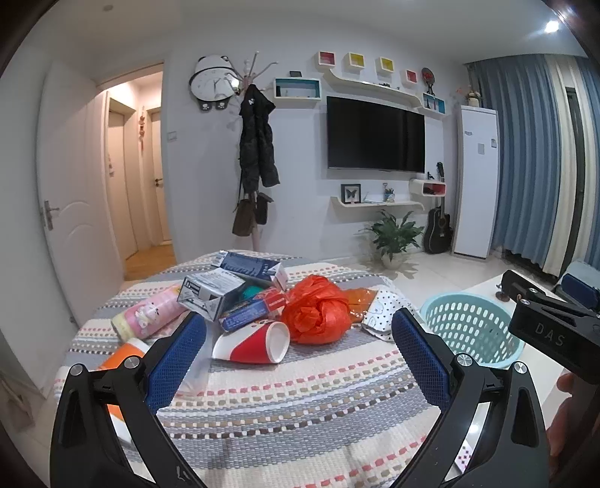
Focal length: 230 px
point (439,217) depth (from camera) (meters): 2.24
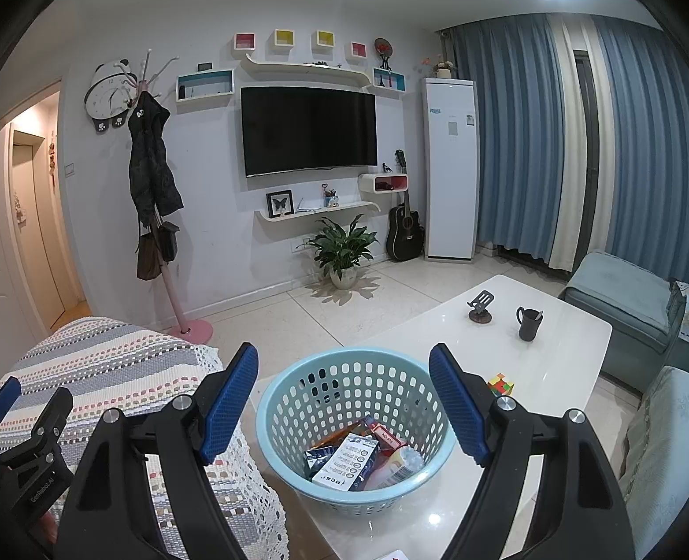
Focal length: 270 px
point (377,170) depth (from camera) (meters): 2.20
